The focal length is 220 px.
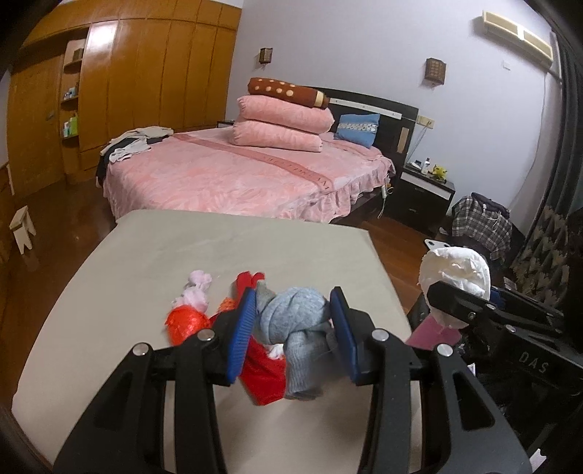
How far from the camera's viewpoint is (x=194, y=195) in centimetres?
65.0

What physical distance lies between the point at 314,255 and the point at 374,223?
1.429m

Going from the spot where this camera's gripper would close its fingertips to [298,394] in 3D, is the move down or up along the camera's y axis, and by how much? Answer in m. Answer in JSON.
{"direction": "down", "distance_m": 0.044}

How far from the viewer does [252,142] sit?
1.305 m

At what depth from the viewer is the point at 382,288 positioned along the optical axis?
1.185 ft

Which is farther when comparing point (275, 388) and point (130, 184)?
point (130, 184)

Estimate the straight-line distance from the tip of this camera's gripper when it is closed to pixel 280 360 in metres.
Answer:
0.116

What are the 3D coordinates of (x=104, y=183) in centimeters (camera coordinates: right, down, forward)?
(-139.7, -41.7, 117.8)

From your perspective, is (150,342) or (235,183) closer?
(150,342)

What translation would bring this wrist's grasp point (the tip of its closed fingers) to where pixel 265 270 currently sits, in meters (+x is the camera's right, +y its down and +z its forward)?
(-0.046, 0.015, 0.231)

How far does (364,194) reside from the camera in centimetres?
140.8

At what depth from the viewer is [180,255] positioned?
0.355 meters

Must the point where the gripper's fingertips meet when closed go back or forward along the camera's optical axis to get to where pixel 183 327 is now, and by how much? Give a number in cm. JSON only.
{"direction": "forward", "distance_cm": 7.4}

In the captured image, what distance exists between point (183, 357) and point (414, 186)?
192.7 cm

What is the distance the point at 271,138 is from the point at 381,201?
3.301 feet

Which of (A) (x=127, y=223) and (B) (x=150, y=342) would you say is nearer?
(B) (x=150, y=342)

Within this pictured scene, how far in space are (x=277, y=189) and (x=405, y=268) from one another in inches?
37.83

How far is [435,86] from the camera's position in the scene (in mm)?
1398

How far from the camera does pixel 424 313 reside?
29.2 centimetres

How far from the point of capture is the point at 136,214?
1.455 ft

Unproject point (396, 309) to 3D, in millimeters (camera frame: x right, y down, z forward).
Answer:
(166, 113, 322)

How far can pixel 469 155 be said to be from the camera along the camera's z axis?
1.470 m

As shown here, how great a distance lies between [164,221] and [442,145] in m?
2.208

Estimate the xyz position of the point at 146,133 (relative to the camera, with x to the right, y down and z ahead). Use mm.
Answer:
(-1139, -820, 1316)

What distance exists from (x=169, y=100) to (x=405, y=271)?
10.992ft

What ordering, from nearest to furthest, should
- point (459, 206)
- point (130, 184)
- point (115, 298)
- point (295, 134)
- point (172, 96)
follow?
point (115, 298), point (130, 184), point (295, 134), point (459, 206), point (172, 96)

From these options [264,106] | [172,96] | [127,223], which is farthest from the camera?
[172,96]
